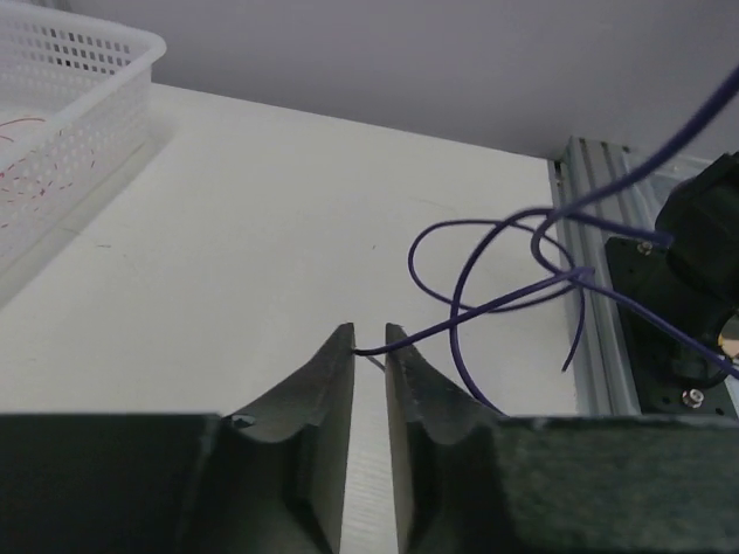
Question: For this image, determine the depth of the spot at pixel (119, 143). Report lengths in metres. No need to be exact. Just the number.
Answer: 0.44

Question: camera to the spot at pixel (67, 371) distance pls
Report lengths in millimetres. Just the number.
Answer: 317

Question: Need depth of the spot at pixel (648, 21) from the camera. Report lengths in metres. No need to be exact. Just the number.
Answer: 0.51

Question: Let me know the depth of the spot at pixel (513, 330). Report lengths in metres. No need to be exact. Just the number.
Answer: 0.39

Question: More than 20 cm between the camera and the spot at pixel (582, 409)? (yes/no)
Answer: yes

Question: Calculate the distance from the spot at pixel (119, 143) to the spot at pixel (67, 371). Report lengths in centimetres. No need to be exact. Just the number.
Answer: 23

